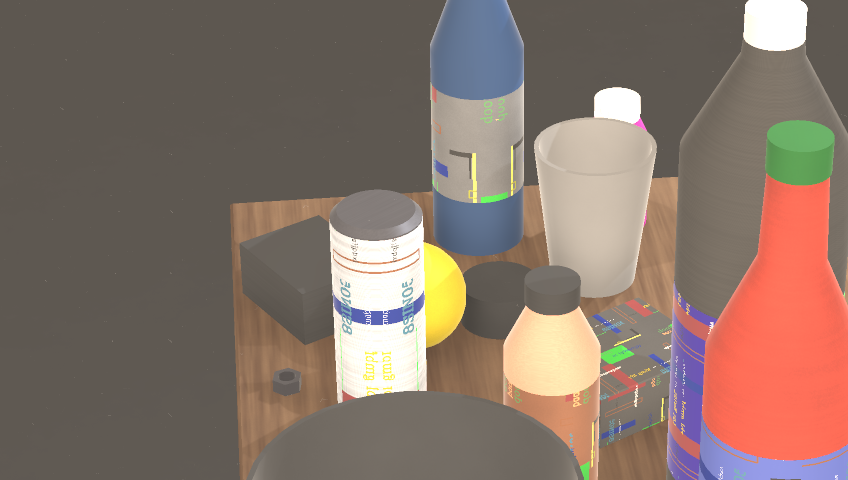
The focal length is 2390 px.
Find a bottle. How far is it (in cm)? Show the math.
Location: (556, 363)
Edges: (503, 371), (599, 373)
Apparent size = √((599 - 503)² + (373 - 371)²) = 96 px
Physical size ≈ 5.2 cm
Depth = focal length × physical size / apparent size = 2390 × 5.2 / 96 = 129.5 cm
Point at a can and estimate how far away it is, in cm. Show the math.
Location: (378, 294)
Edges: (333, 297), (424, 293)
Apparent size = √((424 - 333)² + (297 - 293)²) = 91 px
Physical size ≈ 5.2 cm
Depth = focal length × physical size / apparent size = 2390 × 5.2 / 91 = 136.6 cm
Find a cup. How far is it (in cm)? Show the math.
Location: (595, 204)
Edges: (591, 117), (614, 294)
Apparent size = √((614 - 591)² + (294 - 117)²) = 178 px
Physical size ≈ 11.3 cm
Depth = focal length × physical size / apparent size = 2390 × 11.3 / 178 = 151.7 cm
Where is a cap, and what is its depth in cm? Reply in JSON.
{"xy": [493, 298], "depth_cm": 146.9}
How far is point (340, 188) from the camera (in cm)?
332.9
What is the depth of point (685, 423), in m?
1.258
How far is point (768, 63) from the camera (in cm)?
115.8
